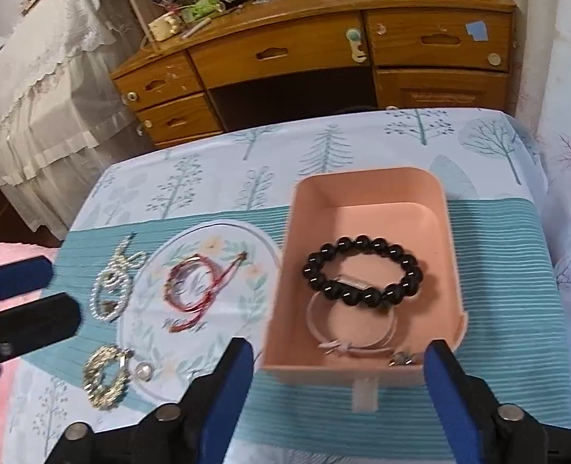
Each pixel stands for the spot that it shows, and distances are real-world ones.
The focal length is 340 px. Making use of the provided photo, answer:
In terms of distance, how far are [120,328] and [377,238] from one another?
291 mm

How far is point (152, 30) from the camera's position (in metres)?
0.951

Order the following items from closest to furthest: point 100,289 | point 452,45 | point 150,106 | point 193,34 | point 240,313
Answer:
1. point 240,313
2. point 100,289
3. point 452,45
4. point 193,34
5. point 150,106

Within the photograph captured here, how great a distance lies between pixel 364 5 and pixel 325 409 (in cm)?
77.6

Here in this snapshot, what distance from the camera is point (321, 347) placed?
234 mm

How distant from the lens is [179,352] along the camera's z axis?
29.2cm

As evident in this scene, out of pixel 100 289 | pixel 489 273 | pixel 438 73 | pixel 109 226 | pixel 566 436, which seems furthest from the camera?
pixel 438 73

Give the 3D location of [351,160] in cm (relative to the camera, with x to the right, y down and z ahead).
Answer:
(7.4, -8.3, 37.6)

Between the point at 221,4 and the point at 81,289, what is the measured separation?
1.038 meters

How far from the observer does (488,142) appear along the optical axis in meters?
0.331

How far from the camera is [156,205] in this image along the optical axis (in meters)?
0.450

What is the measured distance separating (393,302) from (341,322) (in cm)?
4.9

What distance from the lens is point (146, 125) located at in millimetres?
1133

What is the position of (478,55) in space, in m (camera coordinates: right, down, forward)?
(0.428, -0.431, 0.618)

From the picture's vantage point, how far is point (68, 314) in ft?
0.392

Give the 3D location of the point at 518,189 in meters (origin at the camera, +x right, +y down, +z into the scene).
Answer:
(0.231, -0.049, 0.278)

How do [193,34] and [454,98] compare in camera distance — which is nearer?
[454,98]

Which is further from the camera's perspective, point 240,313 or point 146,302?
point 146,302

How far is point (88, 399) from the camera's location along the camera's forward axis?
292 millimetres

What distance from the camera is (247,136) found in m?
0.479

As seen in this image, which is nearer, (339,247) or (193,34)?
(339,247)

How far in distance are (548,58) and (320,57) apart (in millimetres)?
535

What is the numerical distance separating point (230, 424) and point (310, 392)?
15.8 cm
